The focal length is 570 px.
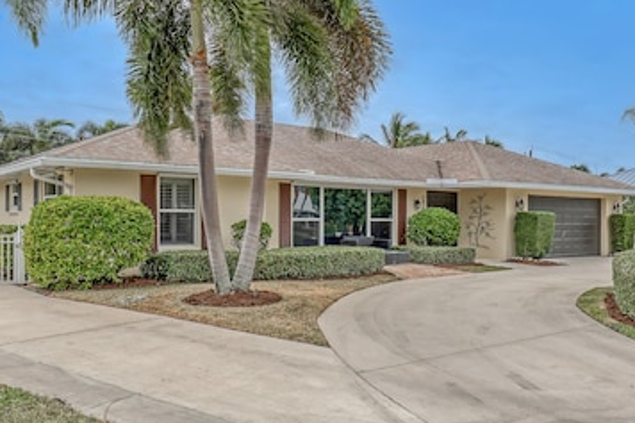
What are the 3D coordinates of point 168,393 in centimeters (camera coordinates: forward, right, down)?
(533, -138, 170)

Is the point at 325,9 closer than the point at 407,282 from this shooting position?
Yes

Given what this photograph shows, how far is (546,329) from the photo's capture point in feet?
27.0

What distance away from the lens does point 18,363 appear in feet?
20.7

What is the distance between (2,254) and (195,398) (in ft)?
33.8

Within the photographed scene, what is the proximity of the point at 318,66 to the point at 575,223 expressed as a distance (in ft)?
50.7

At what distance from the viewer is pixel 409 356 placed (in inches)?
270

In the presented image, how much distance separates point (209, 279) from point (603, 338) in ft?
27.7

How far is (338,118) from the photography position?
34.3 feet

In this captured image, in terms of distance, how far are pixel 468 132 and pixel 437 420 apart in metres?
39.5

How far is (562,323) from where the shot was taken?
8.59 m

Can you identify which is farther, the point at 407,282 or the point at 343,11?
the point at 407,282

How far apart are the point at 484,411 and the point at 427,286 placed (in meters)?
7.68

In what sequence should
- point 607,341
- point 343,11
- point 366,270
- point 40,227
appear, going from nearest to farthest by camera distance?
1. point 607,341
2. point 343,11
3. point 40,227
4. point 366,270

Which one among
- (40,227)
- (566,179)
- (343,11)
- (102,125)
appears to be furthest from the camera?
(102,125)

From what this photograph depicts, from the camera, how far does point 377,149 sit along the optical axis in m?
22.1

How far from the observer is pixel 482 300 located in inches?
417

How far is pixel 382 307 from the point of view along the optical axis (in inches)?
392

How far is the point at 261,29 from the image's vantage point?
853 cm

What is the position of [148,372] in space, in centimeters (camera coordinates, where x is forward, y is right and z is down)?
(604, -177, 170)

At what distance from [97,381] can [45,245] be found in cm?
687

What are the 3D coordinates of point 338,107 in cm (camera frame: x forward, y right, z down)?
(1039, 39, -189)

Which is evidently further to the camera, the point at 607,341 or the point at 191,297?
the point at 191,297
